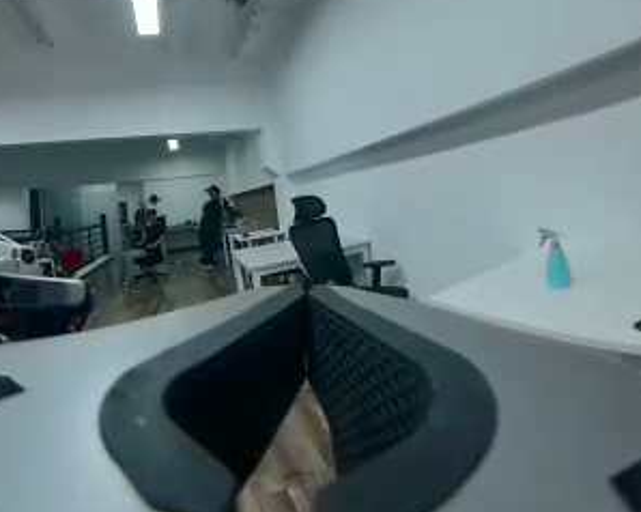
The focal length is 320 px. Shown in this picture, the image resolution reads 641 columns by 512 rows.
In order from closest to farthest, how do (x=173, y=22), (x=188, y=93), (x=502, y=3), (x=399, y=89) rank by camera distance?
(x=502, y=3)
(x=399, y=89)
(x=173, y=22)
(x=188, y=93)

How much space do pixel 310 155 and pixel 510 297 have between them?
2212 millimetres

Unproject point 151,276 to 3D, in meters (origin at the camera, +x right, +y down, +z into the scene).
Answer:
(-2.641, 0.450, 4.992)

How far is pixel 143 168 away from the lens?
15.663 ft

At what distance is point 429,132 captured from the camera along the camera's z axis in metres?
1.680

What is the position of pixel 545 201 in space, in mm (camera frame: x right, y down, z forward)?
(922, -162, 1200)

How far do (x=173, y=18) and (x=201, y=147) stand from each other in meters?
2.768

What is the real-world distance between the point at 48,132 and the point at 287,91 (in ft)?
9.112

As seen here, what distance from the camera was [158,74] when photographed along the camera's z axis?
3.061m

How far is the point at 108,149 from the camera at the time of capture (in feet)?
14.783

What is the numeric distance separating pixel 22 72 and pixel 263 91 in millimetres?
2999

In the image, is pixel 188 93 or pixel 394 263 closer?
pixel 394 263

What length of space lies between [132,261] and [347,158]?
4.051m

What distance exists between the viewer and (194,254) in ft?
17.932

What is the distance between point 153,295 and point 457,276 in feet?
12.783

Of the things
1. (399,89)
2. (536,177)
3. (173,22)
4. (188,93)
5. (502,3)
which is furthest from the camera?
(188,93)

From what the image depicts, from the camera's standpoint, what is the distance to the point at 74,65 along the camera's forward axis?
8.839ft

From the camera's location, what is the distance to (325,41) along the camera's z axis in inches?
83.20

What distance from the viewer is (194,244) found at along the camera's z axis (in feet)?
17.800

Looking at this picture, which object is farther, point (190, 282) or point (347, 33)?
point (190, 282)

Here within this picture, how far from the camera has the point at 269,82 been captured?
350.9 centimetres

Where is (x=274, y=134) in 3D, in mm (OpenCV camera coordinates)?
(-553, -1413, 3636)

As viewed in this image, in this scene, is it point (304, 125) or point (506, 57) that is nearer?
point (506, 57)
